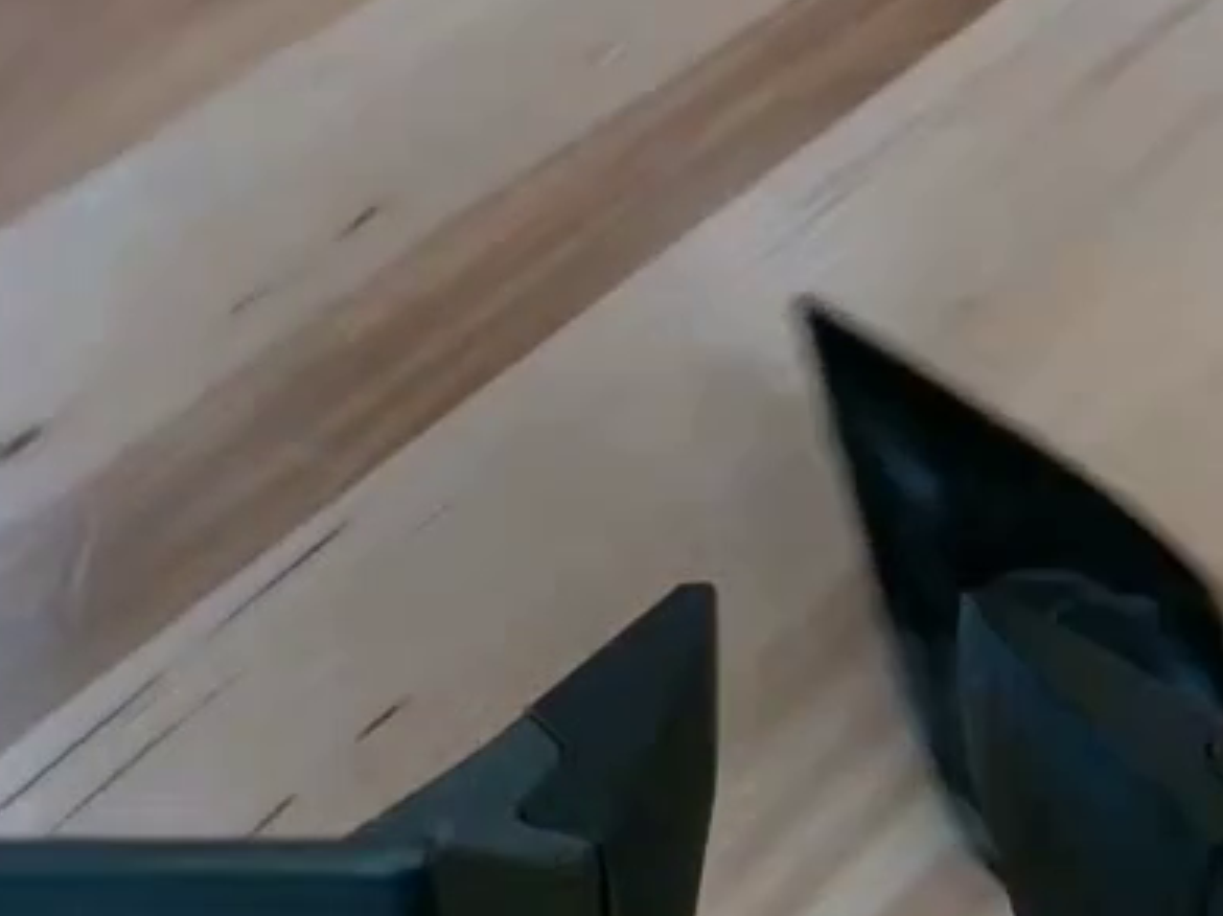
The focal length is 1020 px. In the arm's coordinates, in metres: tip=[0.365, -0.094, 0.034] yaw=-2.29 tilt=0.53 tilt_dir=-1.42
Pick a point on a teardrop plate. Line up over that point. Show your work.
Teardrop plate: at (1008, 522)
Going straight down, the gripper lands at: (782, 622)
Error right in the image ≈ 0.022 m
Error up in the image ≈ 0.013 m
Image right, in the arm's axes = (cos(yaw), sin(yaw)) = (cos(-2.29), sin(-2.29)) = (-0.659, -0.752)
Image up, in the arm's axes = (-sin(yaw), cos(yaw)) = (0.752, -0.659)
Move = error right × image right + error up × image up = 0.022 × (-0.659, -0.752) + 0.013 × (0.752, -0.659) = (-0.005, -0.025) m
Target = tip + move = (0.365, -0.094) + (-0.005, -0.025) = (0.360, -0.119) m
Distance to move = √((-0.005)² + (-0.025)²) = 0.025 m
Already lined up (within 0.02 m)? 0.025 ≥ 0.02, so no
